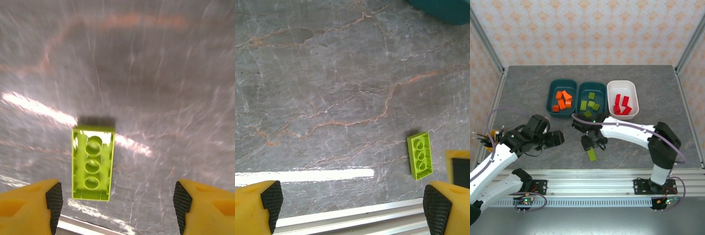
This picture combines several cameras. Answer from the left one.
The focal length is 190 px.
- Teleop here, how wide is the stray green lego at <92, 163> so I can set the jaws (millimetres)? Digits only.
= 32
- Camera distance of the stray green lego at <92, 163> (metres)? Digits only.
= 0.15
